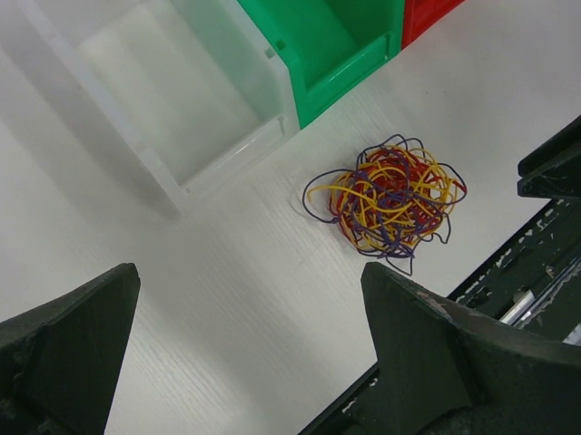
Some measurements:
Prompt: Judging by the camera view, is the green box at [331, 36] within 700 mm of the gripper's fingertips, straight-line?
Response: Yep

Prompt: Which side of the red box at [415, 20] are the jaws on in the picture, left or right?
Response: Left

